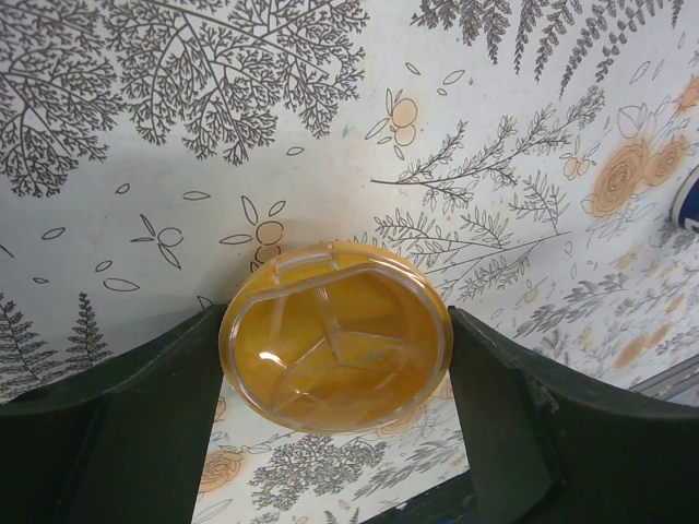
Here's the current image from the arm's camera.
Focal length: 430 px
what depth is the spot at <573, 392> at 3.0 inches
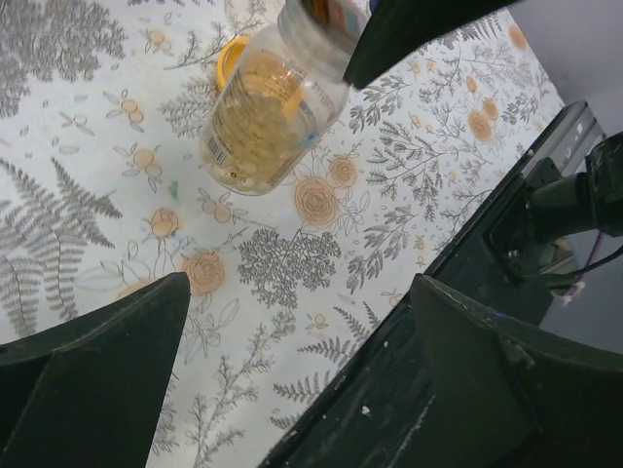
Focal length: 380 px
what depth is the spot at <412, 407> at 11.8 inches
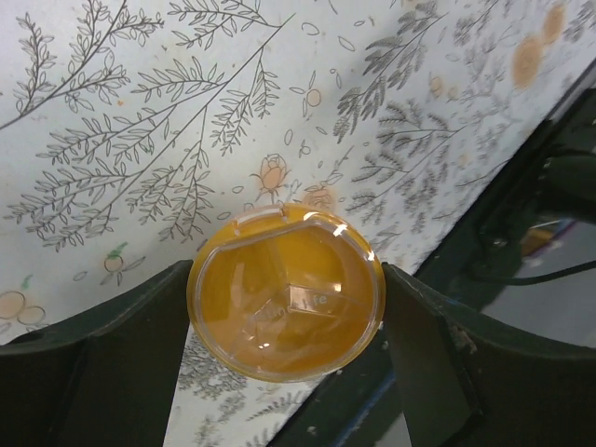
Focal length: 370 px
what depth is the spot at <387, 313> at 5.2 inches
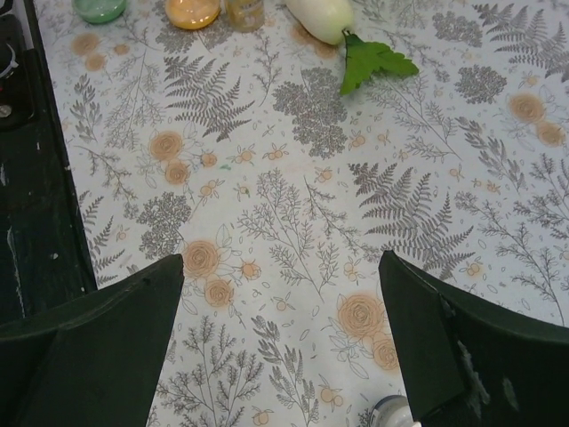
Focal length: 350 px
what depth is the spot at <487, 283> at 13.3 inches
